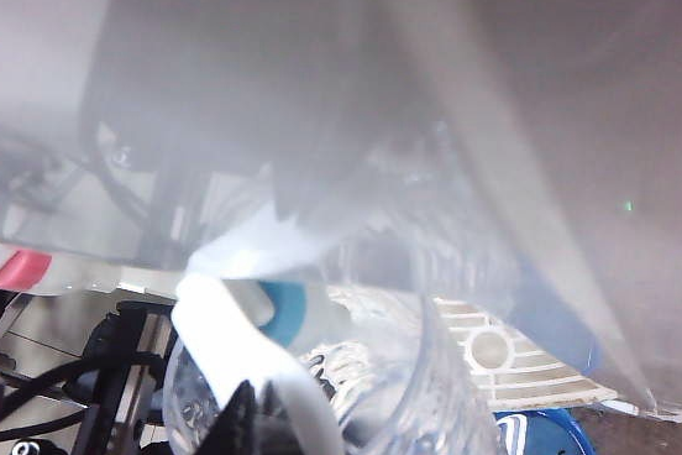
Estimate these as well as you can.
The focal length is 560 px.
Moving forward 4.1 centimeters along where it's aimed, does the hand stay short of the red-banded tap at (17, 270)? Answer: yes
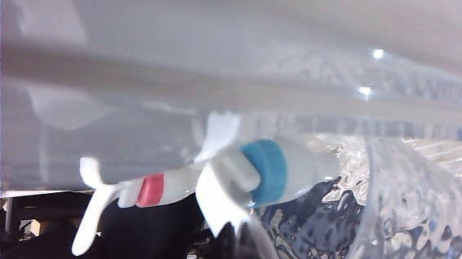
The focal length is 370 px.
Moving forward 3 centimeters along where it's aimed, does the hand stay short of the red-banded tap at (151, 190)? Answer: yes
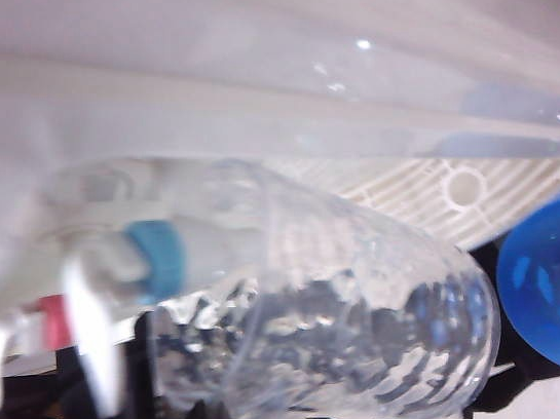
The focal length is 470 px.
Moving forward 4.7 centimeters along where it's aimed, does the hand stay short of the red-banded tap at (54, 322)? Answer: yes
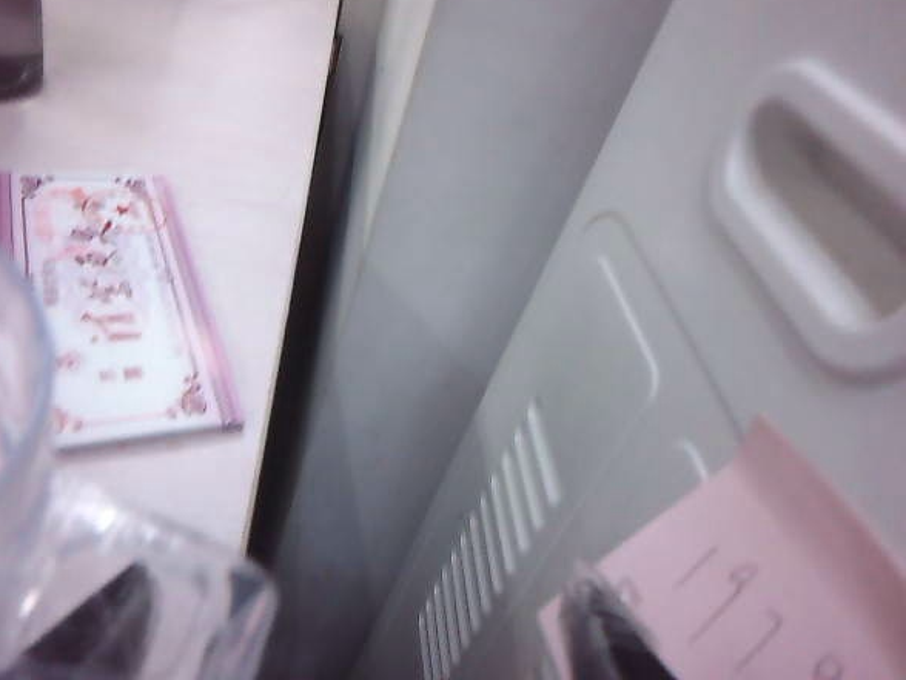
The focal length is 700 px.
Moving forward 20 centimeters along where it's aimed, does the hand stay short of the small pink-bordered card at (113, 312)? Answer: no
